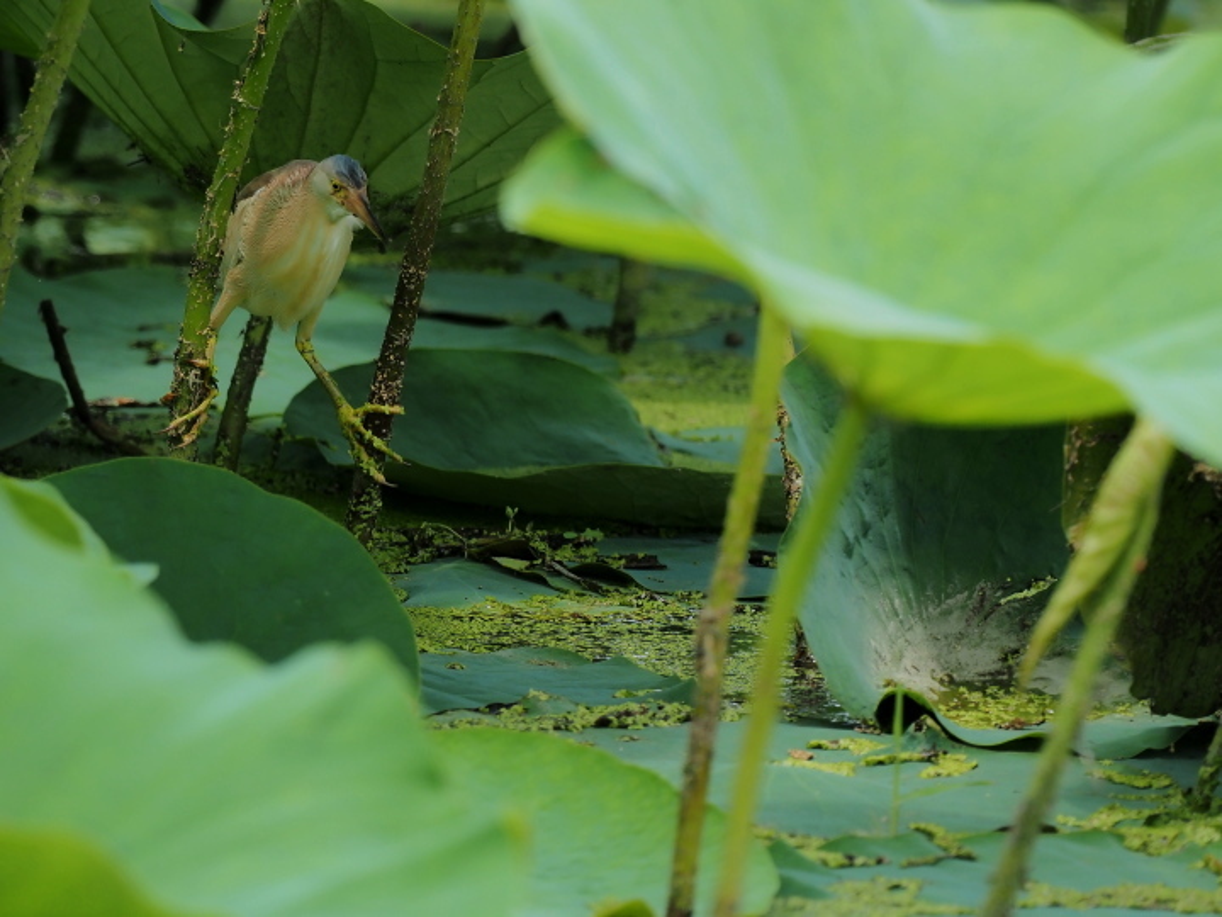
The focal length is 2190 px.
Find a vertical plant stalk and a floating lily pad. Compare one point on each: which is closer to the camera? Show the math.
Vertical plant stalk: at (241, 393), depth ~ 164.4 cm
Floating lily pad: at (871, 783), depth ~ 118.7 cm
Depths: 118.7 < 164.4
Closer to the camera: floating lily pad
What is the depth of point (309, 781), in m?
0.829
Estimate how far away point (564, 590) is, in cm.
158.0
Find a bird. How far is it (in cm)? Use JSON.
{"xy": [297, 267], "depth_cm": 153.6}
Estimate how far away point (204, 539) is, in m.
1.114
